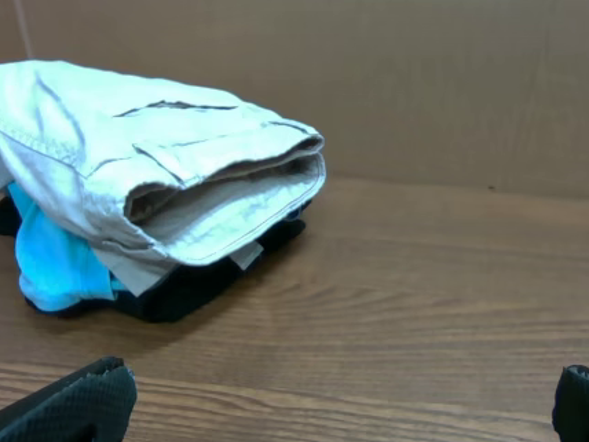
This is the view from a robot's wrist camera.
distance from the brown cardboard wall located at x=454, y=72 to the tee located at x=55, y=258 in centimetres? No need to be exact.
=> ~47 cm
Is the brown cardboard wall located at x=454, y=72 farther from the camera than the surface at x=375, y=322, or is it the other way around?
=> the brown cardboard wall located at x=454, y=72
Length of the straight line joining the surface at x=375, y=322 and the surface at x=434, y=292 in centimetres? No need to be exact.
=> ~7 cm
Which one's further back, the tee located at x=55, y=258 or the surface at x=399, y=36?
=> the surface at x=399, y=36
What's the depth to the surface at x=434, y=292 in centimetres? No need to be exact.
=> ~40 cm
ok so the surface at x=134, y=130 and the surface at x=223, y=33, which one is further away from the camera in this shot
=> the surface at x=223, y=33
